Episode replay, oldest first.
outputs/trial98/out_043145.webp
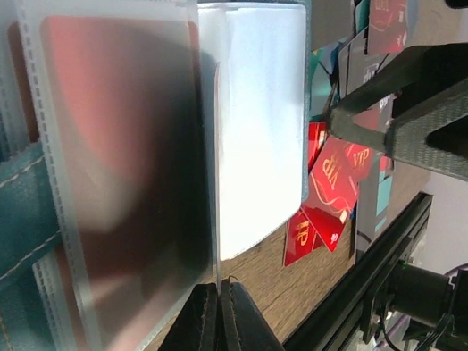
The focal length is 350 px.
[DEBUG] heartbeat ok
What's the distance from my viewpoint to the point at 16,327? Depth: 8.2 cm.
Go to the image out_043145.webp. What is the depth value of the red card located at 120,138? Its depth is about 8.1 cm.
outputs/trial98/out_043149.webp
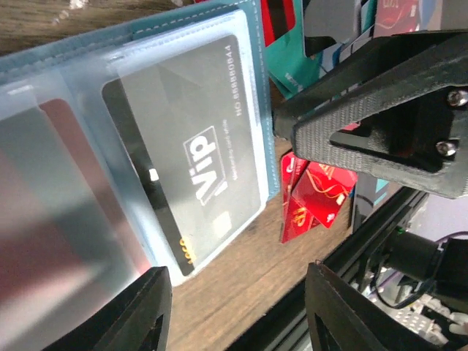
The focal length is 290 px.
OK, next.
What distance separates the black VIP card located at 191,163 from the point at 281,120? My estimate is 6.3 cm.
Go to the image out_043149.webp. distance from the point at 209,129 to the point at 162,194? ~3.0 cm
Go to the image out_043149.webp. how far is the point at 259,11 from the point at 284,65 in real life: 3.3 cm
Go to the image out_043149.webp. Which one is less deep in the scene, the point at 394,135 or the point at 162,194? The point at 162,194, I think.
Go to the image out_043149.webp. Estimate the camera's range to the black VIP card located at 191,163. That's 10.7 cm.
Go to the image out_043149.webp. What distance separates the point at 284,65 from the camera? Estimated at 14.4 cm.
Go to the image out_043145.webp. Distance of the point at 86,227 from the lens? I'd say 7.7 cm.
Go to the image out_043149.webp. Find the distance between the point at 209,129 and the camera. That's 10.8 cm.
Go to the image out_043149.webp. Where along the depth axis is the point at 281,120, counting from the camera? Maybe 14.9 cm.
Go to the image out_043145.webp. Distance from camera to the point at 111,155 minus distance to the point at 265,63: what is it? Looks like -5.4 cm.
